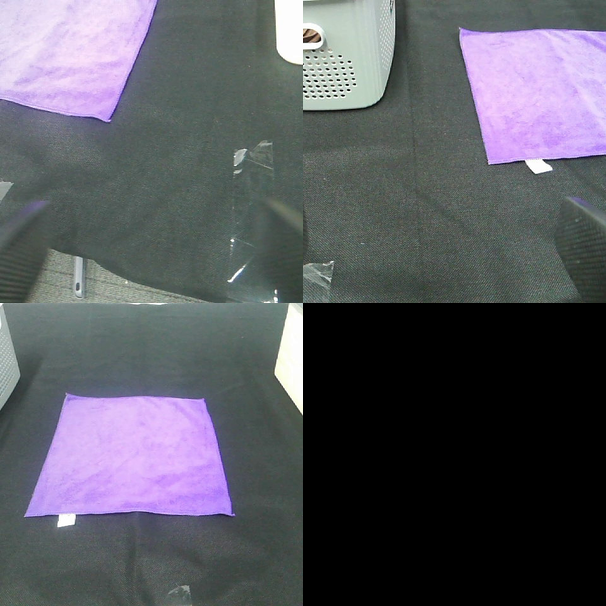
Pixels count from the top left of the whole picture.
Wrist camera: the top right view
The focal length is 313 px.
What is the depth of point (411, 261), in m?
0.344
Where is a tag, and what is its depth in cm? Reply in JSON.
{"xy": [538, 167], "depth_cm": 43.1}
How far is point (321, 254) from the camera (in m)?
0.349
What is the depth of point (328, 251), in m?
0.351
